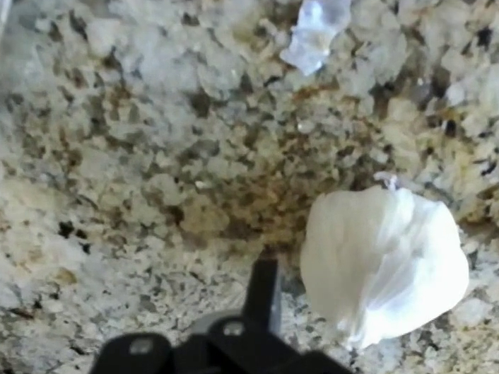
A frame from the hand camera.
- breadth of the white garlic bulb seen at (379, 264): 56 millimetres.
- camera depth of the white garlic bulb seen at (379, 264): 166 millimetres.
